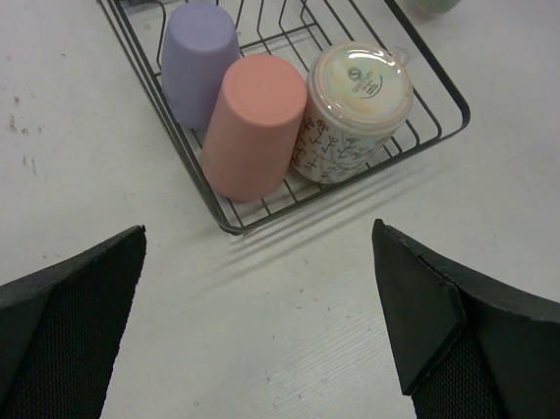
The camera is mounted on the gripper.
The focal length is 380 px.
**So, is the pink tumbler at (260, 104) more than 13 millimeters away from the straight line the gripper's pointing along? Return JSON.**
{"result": true}

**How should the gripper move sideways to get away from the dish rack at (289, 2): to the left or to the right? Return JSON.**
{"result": "left"}

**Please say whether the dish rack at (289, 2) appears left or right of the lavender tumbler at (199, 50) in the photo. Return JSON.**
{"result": "right"}

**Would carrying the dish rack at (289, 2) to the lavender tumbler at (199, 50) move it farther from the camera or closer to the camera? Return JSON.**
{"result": "closer"}

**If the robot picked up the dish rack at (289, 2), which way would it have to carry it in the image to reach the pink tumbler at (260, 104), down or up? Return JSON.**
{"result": "down"}

